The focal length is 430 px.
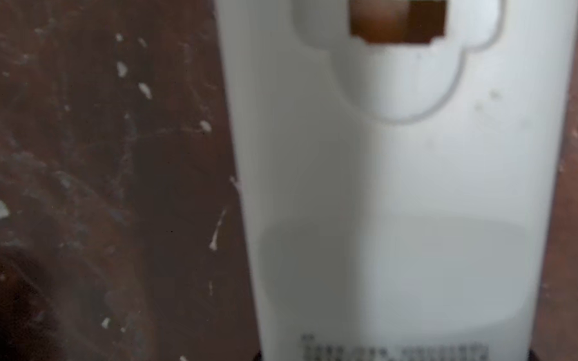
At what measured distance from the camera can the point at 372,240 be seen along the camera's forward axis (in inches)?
2.51

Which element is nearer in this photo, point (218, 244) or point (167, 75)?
point (167, 75)

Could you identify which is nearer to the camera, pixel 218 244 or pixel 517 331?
pixel 517 331

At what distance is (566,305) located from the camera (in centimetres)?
9.1

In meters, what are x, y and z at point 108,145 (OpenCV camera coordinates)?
(-0.041, -0.009, 0.117)

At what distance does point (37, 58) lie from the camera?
0.366ft

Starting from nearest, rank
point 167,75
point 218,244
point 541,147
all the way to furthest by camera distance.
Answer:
1. point 541,147
2. point 167,75
3. point 218,244

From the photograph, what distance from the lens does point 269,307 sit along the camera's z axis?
0.247 ft

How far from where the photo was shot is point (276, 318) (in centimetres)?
7.6

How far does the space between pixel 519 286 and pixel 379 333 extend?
0.023 m

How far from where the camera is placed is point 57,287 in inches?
6.10

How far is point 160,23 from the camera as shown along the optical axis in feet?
0.309

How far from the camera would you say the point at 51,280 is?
0.506 ft

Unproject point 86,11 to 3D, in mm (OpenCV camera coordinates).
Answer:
(-40, -33, 100)

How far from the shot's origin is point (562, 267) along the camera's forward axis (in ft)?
0.284

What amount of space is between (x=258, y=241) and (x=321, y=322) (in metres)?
0.016

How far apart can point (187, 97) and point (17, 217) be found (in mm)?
71

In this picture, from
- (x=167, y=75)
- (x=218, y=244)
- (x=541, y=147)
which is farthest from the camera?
(x=218, y=244)

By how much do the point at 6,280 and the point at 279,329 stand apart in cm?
11.8

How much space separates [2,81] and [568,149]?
0.416 ft

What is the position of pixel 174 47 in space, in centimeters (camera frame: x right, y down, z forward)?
(-2.2, -2.6, 9.6)
